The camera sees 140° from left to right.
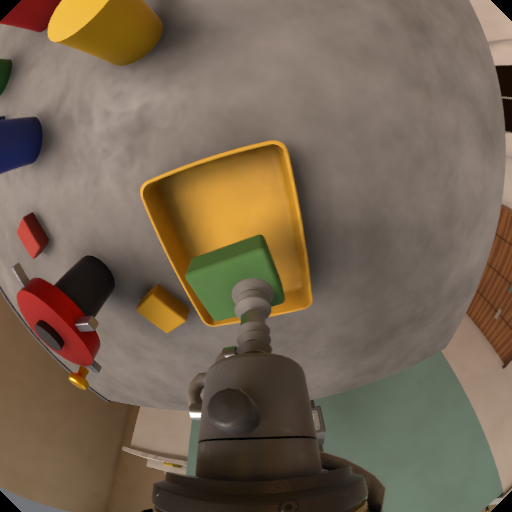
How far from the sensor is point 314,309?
24.2 cm

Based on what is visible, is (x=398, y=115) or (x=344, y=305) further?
(x=344, y=305)

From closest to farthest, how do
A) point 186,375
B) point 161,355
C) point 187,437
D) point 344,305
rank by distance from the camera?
point 344,305, point 161,355, point 186,375, point 187,437

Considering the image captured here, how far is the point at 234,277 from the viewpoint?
0.379 feet

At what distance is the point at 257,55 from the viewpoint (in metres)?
0.112

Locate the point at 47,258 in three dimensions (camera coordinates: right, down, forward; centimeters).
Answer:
(-29.9, 0.4, 19.4)

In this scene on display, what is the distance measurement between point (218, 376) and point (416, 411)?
1.570 metres

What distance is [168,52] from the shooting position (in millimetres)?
103

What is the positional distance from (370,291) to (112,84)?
35.8cm

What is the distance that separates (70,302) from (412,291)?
0.398 meters

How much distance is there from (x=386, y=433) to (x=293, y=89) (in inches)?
60.96

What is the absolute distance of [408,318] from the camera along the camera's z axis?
0.883 feet

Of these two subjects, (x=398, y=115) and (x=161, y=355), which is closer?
(x=398, y=115)

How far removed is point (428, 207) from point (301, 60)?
200mm

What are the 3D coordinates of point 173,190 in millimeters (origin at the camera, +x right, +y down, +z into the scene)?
(-70, -56, 163)

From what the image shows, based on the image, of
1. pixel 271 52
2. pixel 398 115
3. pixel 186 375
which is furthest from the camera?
pixel 186 375

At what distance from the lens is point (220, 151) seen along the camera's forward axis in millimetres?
153

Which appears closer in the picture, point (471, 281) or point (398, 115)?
point (398, 115)

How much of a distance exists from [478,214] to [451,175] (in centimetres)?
10.7

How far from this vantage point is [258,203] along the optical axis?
0.172 meters

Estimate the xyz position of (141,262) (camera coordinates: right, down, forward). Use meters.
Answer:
(-0.123, 0.007, 0.202)

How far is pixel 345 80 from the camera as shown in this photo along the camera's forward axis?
4.75 inches

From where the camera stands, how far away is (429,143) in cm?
14.2
